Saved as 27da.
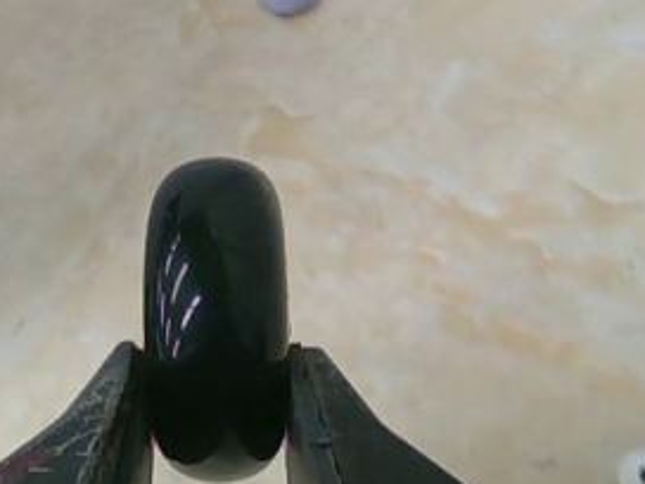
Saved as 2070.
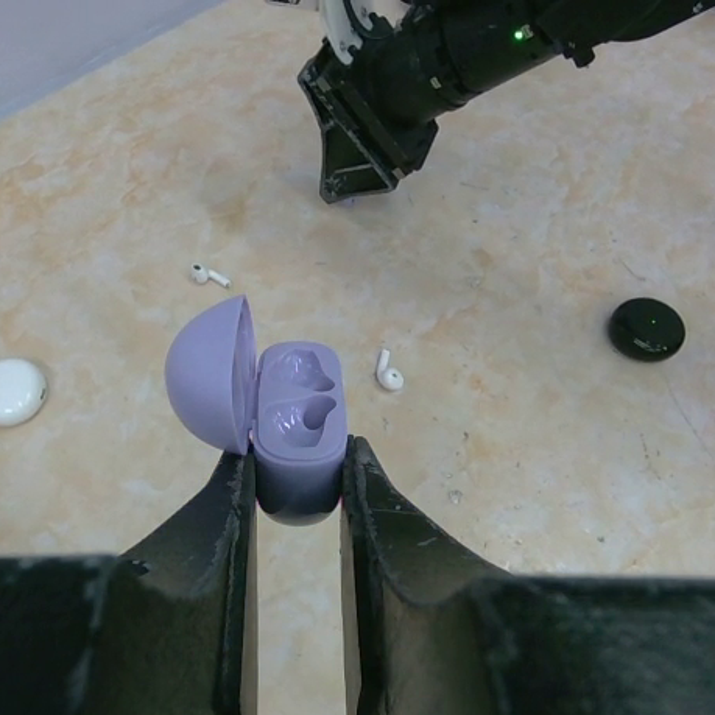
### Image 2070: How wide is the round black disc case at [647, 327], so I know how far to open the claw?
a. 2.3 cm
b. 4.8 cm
b

